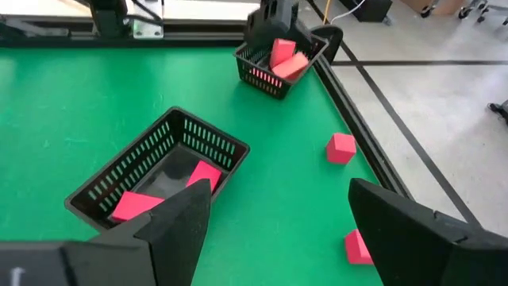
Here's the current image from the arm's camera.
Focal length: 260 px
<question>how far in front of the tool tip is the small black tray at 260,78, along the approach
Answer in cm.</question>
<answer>32.3 cm in the pointing direction.</answer>
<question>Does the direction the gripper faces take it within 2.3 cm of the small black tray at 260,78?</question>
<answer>yes</answer>
